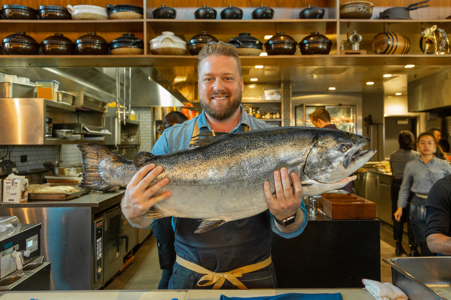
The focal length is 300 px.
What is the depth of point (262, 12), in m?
3.354
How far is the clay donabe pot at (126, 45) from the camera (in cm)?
325.8
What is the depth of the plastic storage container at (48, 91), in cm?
386.1
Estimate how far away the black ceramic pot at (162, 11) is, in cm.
329.3
